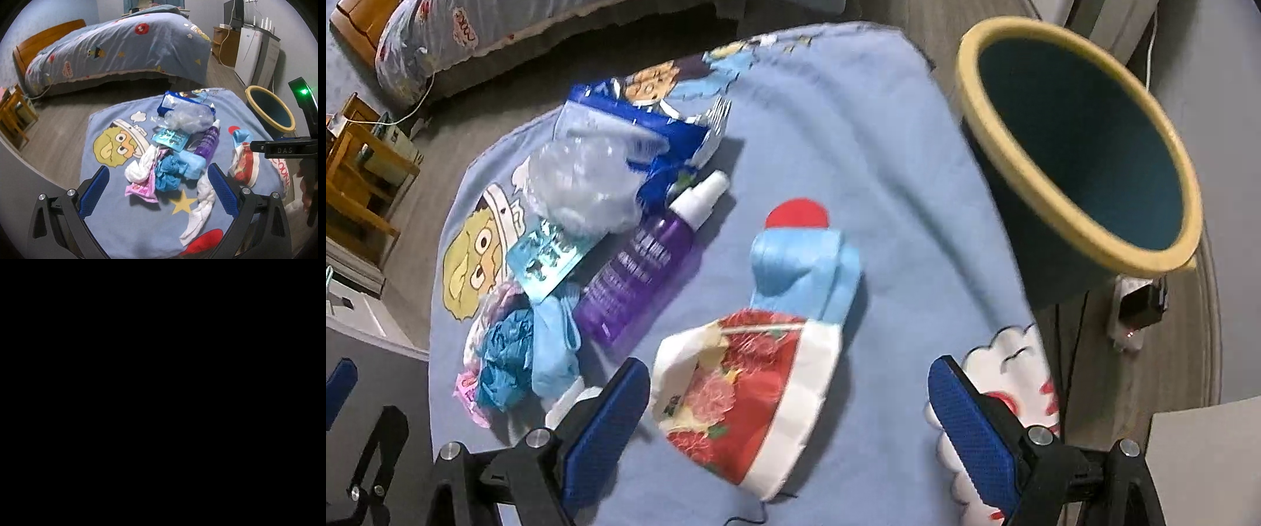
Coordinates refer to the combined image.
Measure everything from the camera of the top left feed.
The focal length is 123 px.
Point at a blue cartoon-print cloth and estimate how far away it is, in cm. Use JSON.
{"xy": [119, 219], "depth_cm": 17.7}
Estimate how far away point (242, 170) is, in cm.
19.8
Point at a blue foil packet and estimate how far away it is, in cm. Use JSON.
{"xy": [171, 99], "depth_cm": 30.8}
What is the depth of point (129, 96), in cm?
81.1
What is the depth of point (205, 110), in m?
0.26
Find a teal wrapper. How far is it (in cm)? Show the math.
Location: (171, 138)
Edge pixels: (158, 131), (185, 144)
Span in pixels = √((185 − 158)² + (144 − 131)²) = 30 px
Real span ≈ 7.0 cm
Depth = focal length × real span / span in pixels = 123 × 7.0 / 30 = 28.7 cm
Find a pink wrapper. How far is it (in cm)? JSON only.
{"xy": [142, 188], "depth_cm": 19.9}
